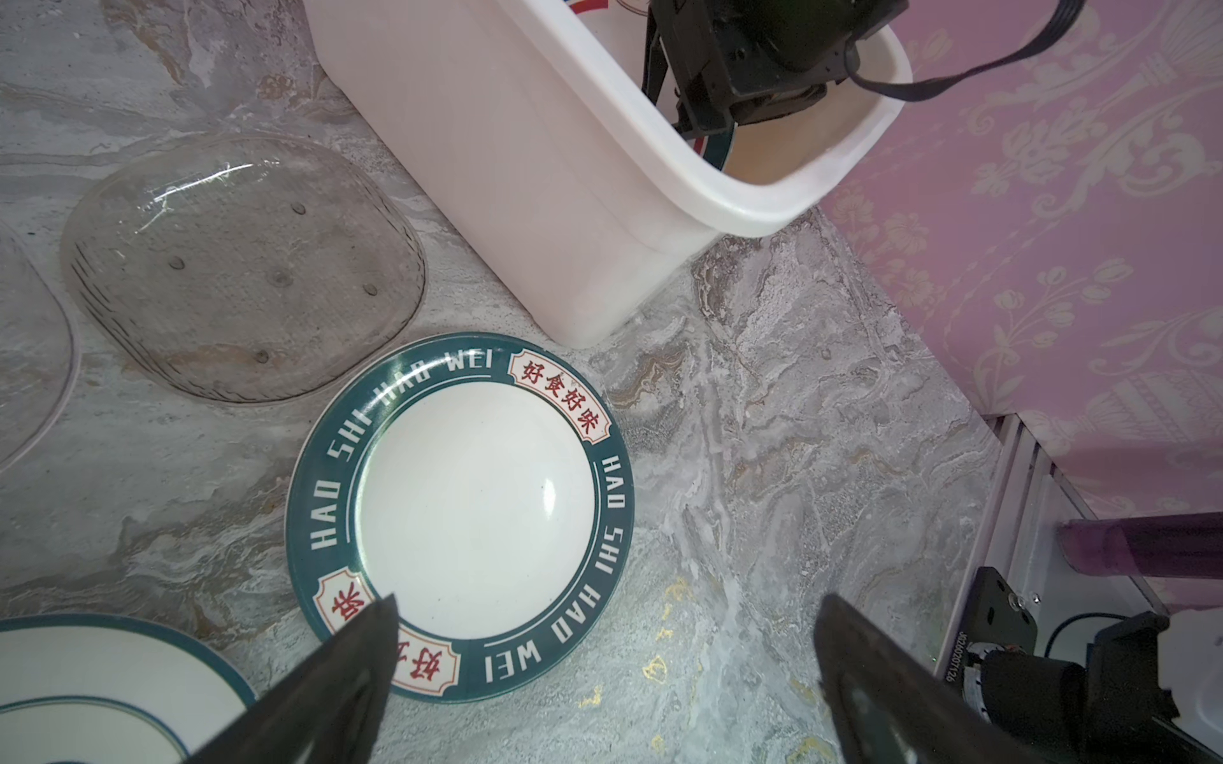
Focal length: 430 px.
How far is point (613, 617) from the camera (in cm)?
26.0
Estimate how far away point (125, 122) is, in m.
0.24
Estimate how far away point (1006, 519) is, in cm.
44.7
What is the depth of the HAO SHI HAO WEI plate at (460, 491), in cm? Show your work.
Actual span ~ 17.9 cm
Edge pixels: (321, 416), (601, 610)
Apparent span = sqrt((601 - 321)**2 + (610 - 416)**2) = 341 px
Depth = focal length * actual span / apparent span = 430 * 17.9 / 341 = 22.6 cm
